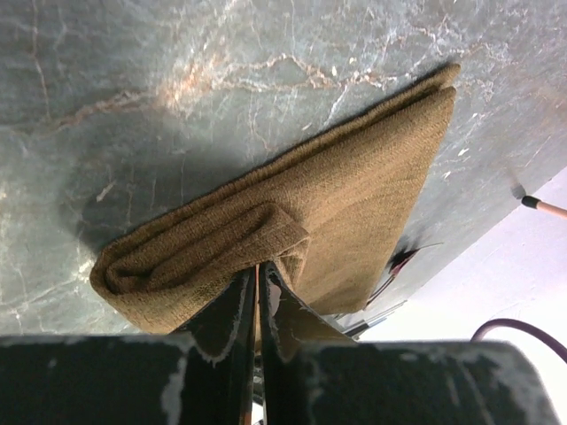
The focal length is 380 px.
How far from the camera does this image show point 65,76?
0.242 feet

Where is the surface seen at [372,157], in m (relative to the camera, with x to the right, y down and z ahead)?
(0.035, -0.022, 0.155)

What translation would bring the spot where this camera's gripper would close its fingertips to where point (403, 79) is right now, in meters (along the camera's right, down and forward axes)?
(0.057, -0.071, 0.002)

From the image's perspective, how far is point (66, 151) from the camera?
0.086 m

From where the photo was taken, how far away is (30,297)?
117 millimetres

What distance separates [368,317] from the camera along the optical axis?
0.724 m

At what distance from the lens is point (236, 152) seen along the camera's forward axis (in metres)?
0.124

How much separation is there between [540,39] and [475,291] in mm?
744

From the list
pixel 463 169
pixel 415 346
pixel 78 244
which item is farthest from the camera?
pixel 463 169

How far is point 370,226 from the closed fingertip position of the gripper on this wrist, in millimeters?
101

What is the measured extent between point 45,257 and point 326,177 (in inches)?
3.89

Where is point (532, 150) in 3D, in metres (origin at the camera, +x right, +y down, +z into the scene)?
(0.258, -0.065, 0.412)

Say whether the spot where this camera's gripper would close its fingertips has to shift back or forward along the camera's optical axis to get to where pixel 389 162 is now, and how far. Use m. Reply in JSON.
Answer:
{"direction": "forward", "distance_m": 0.020}

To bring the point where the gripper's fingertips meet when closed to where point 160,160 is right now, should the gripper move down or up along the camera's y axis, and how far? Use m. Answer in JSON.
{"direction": "up", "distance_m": 0.034}

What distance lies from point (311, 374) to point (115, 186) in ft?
0.293

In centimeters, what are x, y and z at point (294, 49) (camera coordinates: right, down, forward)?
(0.3, -4.5, 10.5)

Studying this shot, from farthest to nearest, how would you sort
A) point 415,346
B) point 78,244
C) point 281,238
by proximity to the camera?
point 281,238 → point 78,244 → point 415,346

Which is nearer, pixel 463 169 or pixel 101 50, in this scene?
pixel 101 50

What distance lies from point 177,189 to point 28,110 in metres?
0.052

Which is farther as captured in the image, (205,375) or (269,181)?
(269,181)

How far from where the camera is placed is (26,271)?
107 millimetres

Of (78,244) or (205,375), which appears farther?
(78,244)

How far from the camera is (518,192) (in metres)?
0.609

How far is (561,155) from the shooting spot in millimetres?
576

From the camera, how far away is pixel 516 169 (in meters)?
0.442

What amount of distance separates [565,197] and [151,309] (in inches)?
33.52
